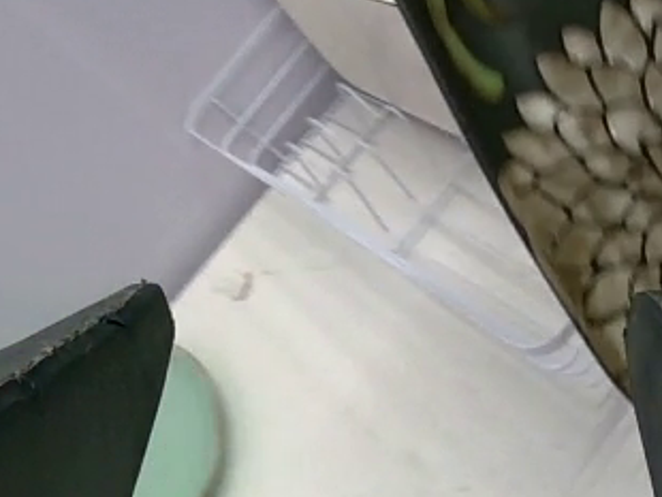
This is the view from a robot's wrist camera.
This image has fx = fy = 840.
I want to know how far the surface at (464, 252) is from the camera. Looks like 0.592 meters.
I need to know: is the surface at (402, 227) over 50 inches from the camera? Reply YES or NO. NO
